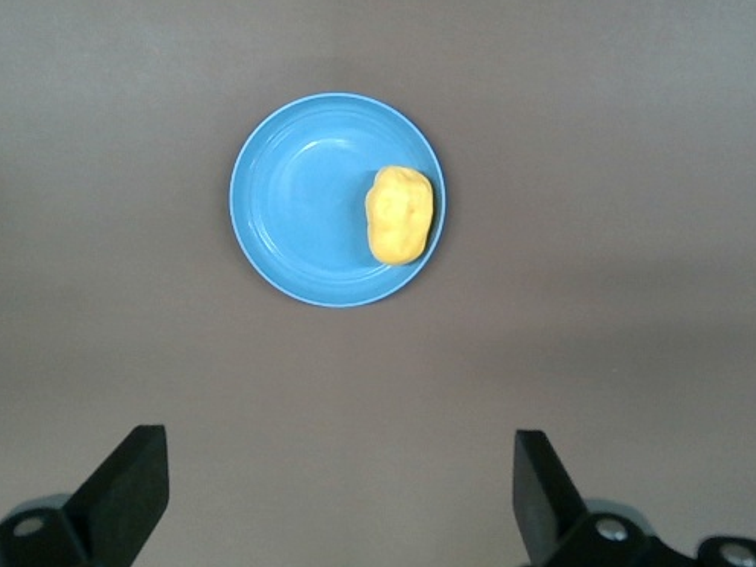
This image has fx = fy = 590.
<question>Tell me the width of the plate in the real world. Reply in plain English.</question>
<answer>Close to 0.200 metres.</answer>
<question>Checking: how far is the plate from my camera right now? Reply in plain English.</question>
<answer>0.559 metres, roughly.</answer>
